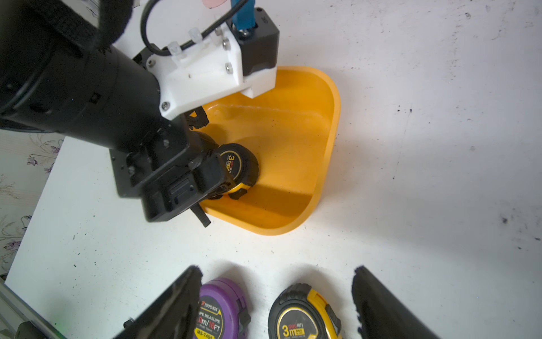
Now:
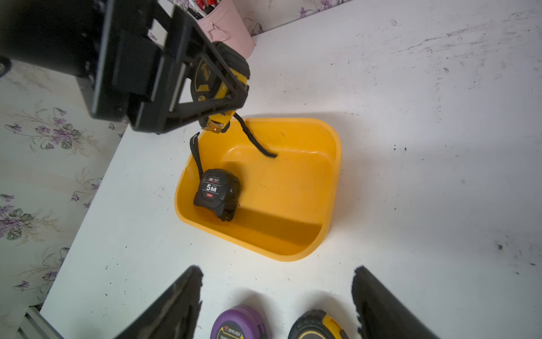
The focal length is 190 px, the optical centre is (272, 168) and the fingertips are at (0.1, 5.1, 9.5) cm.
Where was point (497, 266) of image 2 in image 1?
[499, 240]
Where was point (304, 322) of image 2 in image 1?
[287, 298]
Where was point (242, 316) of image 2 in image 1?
[220, 291]
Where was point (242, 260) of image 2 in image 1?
[222, 231]
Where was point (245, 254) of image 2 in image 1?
[225, 226]
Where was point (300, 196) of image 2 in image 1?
[288, 162]
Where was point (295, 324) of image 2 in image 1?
[278, 299]
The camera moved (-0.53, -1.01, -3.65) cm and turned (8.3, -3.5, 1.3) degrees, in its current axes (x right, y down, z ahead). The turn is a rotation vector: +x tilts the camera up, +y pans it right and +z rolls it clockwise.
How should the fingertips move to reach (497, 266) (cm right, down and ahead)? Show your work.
Same point in image 1: (499, 240)
Lens distortion: small
With the camera's turn undone = (499, 240) rotated by (-8.3, 3.5, -1.3) degrees = (550, 275)
Disparity in x = 550 - 497 = 53 px
Pixels from centre = 550 - 272 = 278 px
Depth = (focal length * move right - pixels from centre * move ahead) / disparity = (190 * (-0.53) - 278 * (-3.65)) / 53 = (-100.7 - (-1014.7)) / 53 = 914 / 53 = 17.2 cm
Right of the camera: about 20.4 cm
Down from the camera: about 8.3 cm
From the fingertips = (right, down, depth) - fingertips = (20.4, 8.3, 17.2) - (0.1, 5.1, 9.5) = (20.3, 3.2, 7.7) cm
Between the fingers? no
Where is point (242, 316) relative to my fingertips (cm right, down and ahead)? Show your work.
Same point in image 1: (220, 291)
Lens distortion: small, but non-square pixels can throw off triangulation
Depth by eye: about 22.2 cm
Right of the camera: about -3.5 cm
Down from the camera: about 16.2 cm
From the fingertips = (right, down, depth) - fingertips = (-3.5, 16.2, 22.2) - (0.1, 5.1, 9.5) = (-3.6, 11.1, 12.7) cm
Between the fingers? no
